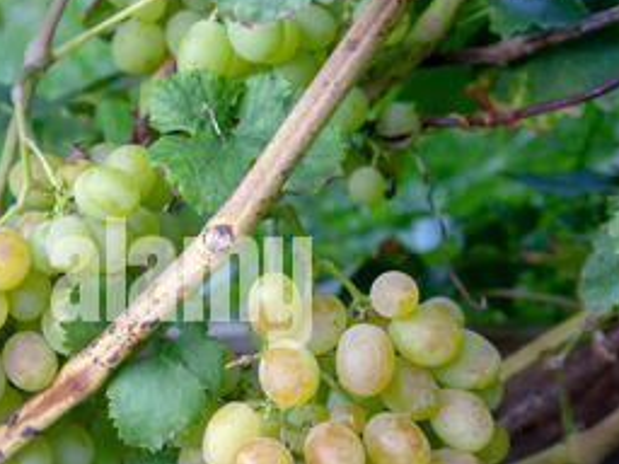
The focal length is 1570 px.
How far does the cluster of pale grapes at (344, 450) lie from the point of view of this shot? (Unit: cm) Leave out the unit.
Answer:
42.2
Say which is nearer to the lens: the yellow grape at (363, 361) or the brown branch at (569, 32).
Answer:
yellow grape
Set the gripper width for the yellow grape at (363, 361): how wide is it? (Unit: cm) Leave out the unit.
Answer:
1.6
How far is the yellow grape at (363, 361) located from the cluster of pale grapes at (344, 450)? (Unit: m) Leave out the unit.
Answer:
0.025
